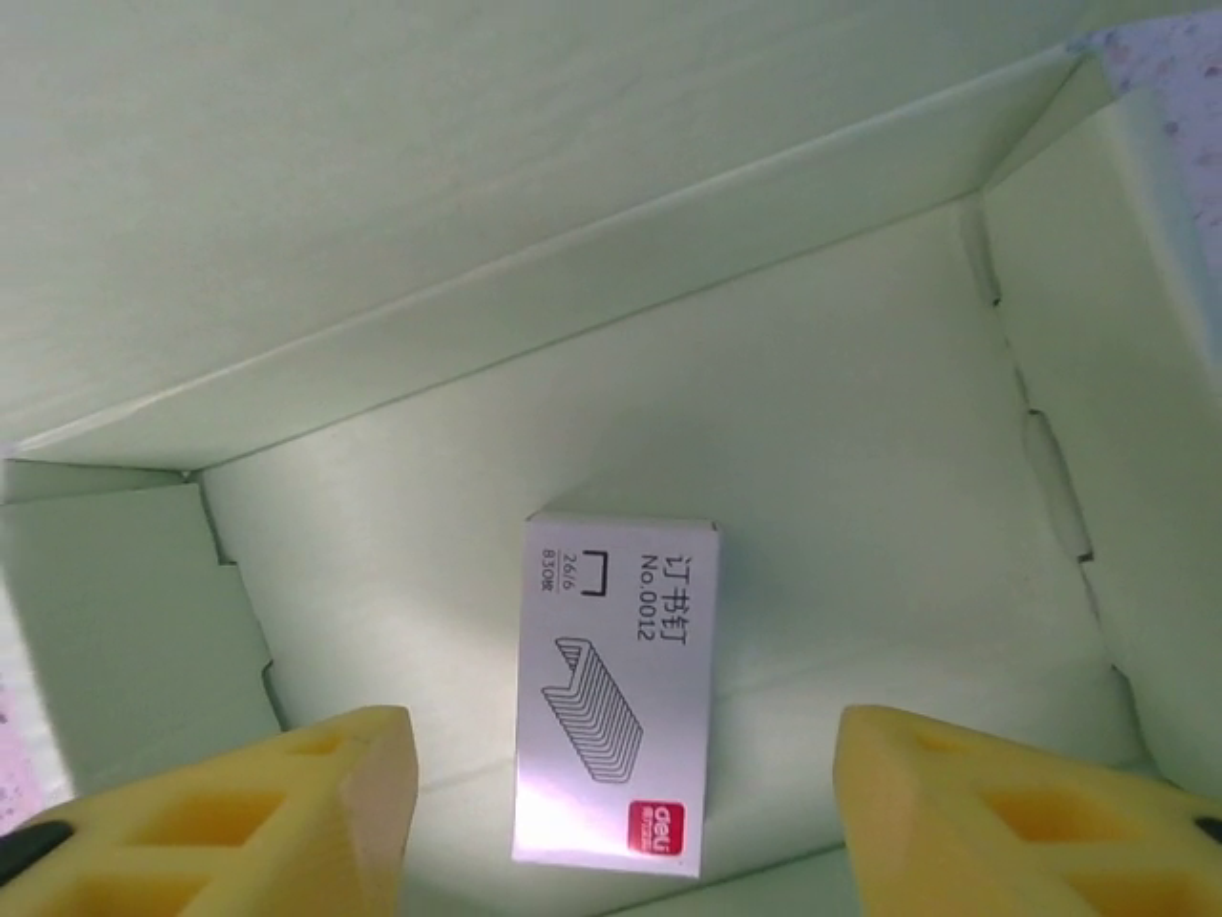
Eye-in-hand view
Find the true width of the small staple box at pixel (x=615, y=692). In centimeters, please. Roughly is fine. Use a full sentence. To grasp the small staple box at pixel (x=615, y=692), the gripper must open about 3cm.
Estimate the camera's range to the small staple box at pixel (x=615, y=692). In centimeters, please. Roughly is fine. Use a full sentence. In this image, the depth of the small staple box at pixel (x=615, y=692) is roughly 11cm.
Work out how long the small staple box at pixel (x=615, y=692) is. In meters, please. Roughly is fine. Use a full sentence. At full length, the small staple box at pixel (x=615, y=692) measures close to 0.05m.
